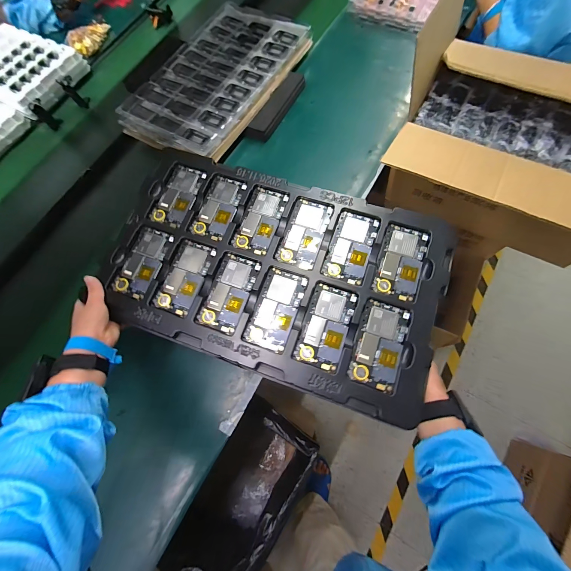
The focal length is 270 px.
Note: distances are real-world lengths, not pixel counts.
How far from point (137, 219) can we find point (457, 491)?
63.0cm

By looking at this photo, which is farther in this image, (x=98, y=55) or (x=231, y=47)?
(x=98, y=55)

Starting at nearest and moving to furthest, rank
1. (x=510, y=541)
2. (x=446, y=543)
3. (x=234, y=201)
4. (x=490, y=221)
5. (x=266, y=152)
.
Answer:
(x=510, y=541) → (x=446, y=543) → (x=234, y=201) → (x=266, y=152) → (x=490, y=221)

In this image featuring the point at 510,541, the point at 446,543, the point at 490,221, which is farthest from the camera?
the point at 490,221

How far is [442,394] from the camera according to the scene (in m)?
0.41

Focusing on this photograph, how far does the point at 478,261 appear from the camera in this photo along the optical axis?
91.6 centimetres

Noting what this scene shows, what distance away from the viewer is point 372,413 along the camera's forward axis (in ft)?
1.26

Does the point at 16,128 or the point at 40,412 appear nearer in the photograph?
the point at 40,412

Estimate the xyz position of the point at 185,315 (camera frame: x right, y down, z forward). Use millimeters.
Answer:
(-165, 48, 440)

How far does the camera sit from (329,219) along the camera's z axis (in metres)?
0.47

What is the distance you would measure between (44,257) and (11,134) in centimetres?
42.2

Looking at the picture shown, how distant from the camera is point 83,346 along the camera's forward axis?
0.39 meters

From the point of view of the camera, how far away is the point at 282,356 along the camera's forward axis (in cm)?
41.2

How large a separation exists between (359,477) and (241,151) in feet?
4.17

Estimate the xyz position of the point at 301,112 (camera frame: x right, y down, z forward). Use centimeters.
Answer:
(4.5, -48.1, 73.6)

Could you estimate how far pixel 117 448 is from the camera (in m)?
0.51

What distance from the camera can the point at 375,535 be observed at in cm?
103.1

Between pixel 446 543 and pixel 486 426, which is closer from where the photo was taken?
pixel 446 543

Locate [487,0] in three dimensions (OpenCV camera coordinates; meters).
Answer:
(0.541, -0.763, 0.707)

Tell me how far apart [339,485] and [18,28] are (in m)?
2.12

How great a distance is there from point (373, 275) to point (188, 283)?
31.2 centimetres

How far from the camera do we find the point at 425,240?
0.45 meters

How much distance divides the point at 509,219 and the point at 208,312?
887 mm
